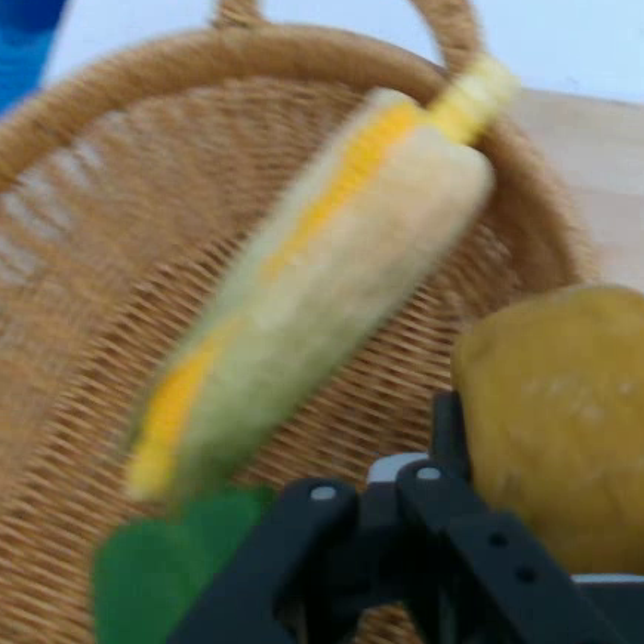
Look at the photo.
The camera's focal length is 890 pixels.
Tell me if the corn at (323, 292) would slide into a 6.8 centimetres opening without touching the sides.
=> Yep
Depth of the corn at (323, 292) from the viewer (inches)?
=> 11.7 inches
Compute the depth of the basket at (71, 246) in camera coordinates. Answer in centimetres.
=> 37.3 centimetres
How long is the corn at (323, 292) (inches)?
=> 8.0 inches
